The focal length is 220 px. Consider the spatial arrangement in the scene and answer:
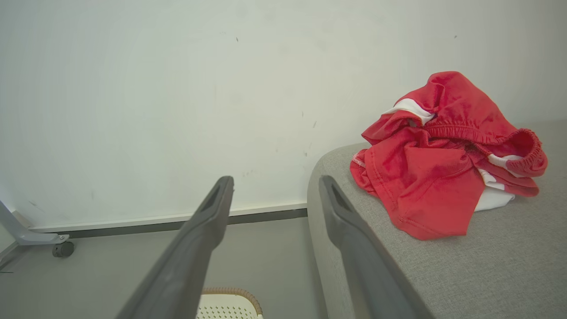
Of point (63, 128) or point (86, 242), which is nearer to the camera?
point (63, 128)

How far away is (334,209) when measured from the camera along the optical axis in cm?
8.5

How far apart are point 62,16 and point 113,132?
0.305 metres

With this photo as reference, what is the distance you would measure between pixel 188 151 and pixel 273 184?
11.53 inches

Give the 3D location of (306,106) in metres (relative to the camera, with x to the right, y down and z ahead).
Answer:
(0.067, -0.203, 0.606)

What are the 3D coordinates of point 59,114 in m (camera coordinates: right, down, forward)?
(-0.668, -0.187, 0.598)

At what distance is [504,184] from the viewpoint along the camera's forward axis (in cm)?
25.3

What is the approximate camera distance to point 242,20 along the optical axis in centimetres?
50.1

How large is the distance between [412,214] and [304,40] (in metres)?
0.484

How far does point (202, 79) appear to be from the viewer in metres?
0.566

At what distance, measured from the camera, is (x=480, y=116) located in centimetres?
26.3

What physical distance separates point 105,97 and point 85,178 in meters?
0.311

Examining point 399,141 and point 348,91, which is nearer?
point 399,141

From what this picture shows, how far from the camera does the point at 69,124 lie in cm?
61.2

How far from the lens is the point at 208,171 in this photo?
70.0 cm

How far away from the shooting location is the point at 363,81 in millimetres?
575

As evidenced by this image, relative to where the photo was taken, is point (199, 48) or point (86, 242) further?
point (86, 242)

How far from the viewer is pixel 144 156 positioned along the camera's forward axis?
67.0 cm

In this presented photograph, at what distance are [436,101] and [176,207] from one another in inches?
31.40

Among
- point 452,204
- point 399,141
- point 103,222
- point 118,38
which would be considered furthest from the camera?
point 103,222

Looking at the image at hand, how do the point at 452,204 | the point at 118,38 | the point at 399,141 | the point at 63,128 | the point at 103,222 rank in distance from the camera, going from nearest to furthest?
the point at 452,204
the point at 399,141
the point at 118,38
the point at 63,128
the point at 103,222

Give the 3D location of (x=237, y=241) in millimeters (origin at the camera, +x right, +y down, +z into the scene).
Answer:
(-160, 224, 739)

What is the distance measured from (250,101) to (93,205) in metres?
0.701
